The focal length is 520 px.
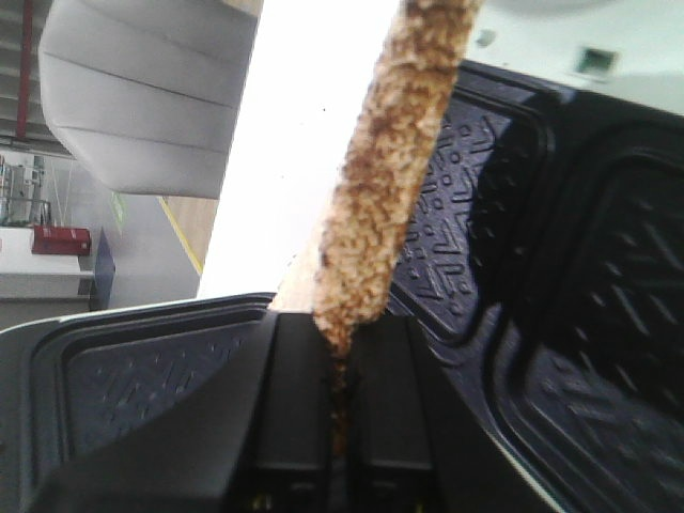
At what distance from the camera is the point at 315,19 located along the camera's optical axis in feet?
1.63

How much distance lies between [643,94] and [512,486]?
0.16m

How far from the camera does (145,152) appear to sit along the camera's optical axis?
125.7cm

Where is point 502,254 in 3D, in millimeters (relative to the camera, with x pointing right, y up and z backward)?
(69, -10, -226)

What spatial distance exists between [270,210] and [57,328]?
0.994 ft

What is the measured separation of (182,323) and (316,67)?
294mm

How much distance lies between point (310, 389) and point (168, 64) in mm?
1272

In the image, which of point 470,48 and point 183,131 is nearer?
point 470,48

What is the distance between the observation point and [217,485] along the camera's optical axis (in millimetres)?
61

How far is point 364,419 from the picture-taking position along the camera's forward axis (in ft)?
0.27

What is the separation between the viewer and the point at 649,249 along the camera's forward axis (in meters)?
0.18

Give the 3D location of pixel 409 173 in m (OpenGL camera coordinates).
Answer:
(0.013, 0.012, -0.104)

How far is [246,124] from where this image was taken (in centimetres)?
61.2

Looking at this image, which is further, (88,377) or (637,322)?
(88,377)

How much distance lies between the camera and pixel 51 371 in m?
0.23

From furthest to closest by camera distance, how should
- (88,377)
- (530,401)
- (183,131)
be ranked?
(183,131), (88,377), (530,401)

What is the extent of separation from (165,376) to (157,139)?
1132 millimetres

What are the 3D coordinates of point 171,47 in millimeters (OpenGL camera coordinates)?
(-388, 419, -1193)

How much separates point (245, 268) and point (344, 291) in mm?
485

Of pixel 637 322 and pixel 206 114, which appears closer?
pixel 637 322

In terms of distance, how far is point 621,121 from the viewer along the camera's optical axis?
0.19 meters

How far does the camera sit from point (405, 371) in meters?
0.09

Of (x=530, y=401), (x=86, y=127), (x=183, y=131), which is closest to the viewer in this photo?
(x=530, y=401)
